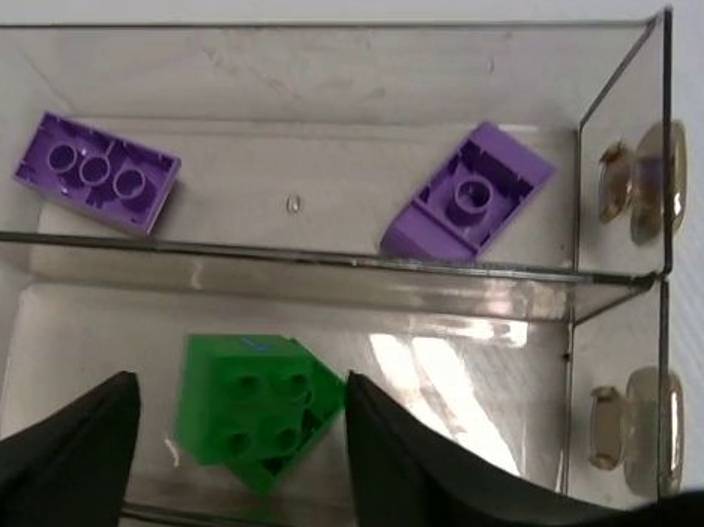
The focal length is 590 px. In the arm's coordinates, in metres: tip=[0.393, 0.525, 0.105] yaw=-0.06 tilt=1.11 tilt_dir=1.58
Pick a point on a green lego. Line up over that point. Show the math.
Green lego: at (246, 392)
Where the gripper would land: (263, 401)
Gap right in the image ≈ -0.004 m
Gap up in the image ≈ 0.003 m
Image right, in the arm's axes = (cos(yaw), sin(yaw)) = (cos(-0.06), sin(-0.06)) = (0.998, -0.060)
Image up, in the arm's axes = (-sin(yaw), cos(yaw)) = (0.060, 0.998)
Move = gap right × image right + gap up × image up = -0.004 × (0.998, -0.060) + 0.003 × (0.060, 0.998) = (-0.004, 0.003) m
New position = tip + move = (0.393, 0.525) + (-0.004, 0.003) = (0.389, 0.528) m
Length of the move = √((-0.004)² + 0.003²) = 0.005 m
Already lined up (within 0.02 m)? 0.005 < 0.02, so yes
